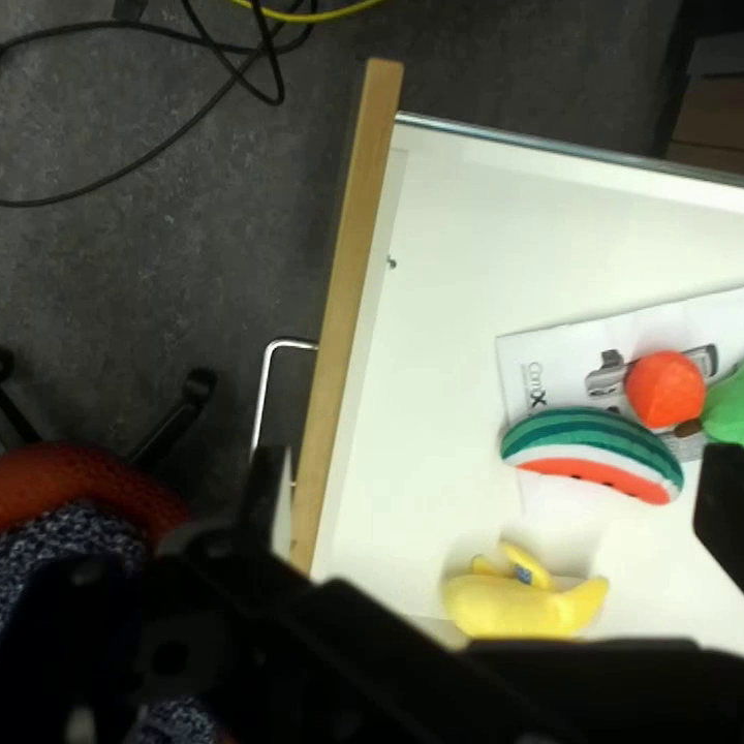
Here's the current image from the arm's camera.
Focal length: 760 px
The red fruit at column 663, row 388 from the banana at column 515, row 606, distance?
roughly 19.9 cm
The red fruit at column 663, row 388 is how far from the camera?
roughly 50.7 cm
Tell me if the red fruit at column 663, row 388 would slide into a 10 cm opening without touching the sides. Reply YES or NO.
YES
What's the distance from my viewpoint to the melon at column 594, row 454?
roughly 51.2 cm
